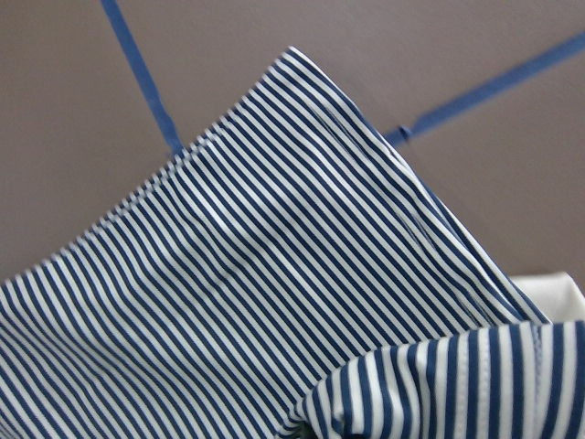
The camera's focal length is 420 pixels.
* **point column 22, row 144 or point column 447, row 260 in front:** point column 447, row 260
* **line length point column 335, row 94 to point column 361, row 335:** 14.6 cm
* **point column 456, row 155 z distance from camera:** 24.6 cm
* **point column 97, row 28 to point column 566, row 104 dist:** 29.9 cm
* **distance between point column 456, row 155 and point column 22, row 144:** 27.9 cm
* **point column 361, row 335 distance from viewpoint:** 24.9 cm
